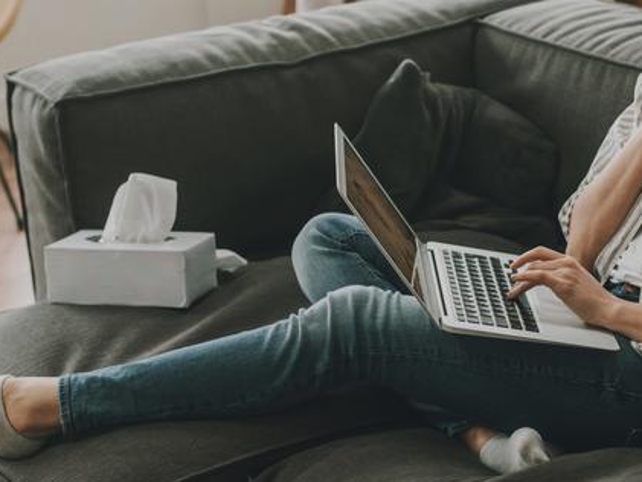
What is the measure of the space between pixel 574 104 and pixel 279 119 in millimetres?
501

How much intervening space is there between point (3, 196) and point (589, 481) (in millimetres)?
2729

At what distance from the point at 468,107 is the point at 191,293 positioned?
0.62 meters

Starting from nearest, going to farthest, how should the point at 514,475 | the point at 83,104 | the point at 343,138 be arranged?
the point at 514,475 < the point at 343,138 < the point at 83,104

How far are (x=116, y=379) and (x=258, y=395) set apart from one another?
186 millimetres

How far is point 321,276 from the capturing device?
6.67ft

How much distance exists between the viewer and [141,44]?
96.8 inches

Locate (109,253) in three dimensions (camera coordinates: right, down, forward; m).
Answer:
(-0.32, 0.02, 2.13)

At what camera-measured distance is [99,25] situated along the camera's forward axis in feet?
15.4

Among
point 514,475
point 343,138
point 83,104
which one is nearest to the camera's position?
point 514,475

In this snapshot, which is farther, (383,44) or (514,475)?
(383,44)

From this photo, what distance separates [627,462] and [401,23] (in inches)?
46.4

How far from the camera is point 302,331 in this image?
1786 millimetres

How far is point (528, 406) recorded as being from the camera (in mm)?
1707

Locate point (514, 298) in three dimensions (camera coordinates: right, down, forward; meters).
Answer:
(0.25, 0.07, 1.80)

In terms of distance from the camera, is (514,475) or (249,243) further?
(249,243)

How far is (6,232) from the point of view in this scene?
369 cm

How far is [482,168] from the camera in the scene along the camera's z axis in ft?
7.77

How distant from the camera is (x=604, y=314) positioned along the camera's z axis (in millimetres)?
1722

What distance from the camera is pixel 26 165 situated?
7.79 ft

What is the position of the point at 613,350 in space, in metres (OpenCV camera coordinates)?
(0.36, 0.13, 1.69)

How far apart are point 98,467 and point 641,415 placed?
0.67 m

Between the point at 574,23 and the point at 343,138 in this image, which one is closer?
the point at 343,138
